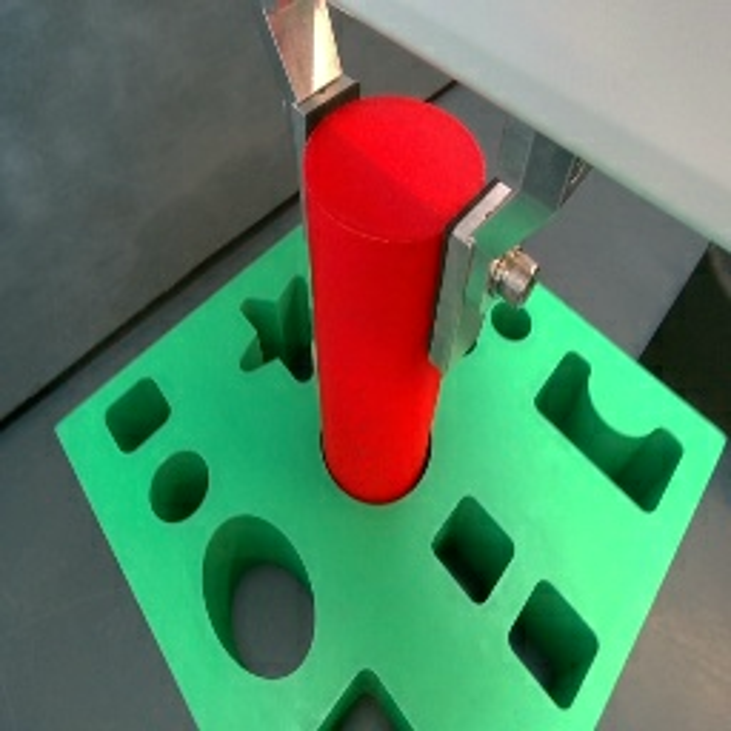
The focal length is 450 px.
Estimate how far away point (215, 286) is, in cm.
31.5
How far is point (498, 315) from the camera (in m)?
0.254
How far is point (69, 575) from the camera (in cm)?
23.0
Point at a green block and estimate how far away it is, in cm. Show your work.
Location: (515, 586)
Edges: (62, 437), (660, 576)
Span in the image = sqrt((660 - 62)^2 + (576 - 437)^2) = 614 px
Real span ≈ 26.8 cm
Depth = focal length * real span / span in the image = 450 * 26.8 / 614 = 19.6 cm
